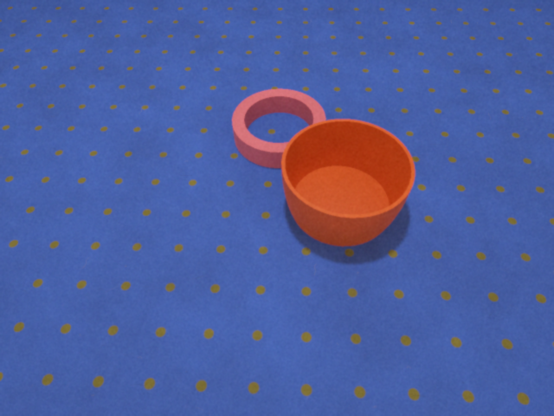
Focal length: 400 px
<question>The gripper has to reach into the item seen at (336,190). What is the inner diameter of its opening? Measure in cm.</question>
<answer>11</answer>
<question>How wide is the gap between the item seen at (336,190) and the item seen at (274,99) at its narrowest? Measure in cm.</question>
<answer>1</answer>
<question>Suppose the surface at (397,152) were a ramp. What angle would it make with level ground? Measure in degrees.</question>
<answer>88</answer>
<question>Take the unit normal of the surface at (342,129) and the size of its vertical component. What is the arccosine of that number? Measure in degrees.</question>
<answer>88</answer>
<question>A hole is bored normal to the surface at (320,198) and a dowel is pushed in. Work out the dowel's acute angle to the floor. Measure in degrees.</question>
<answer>90</answer>
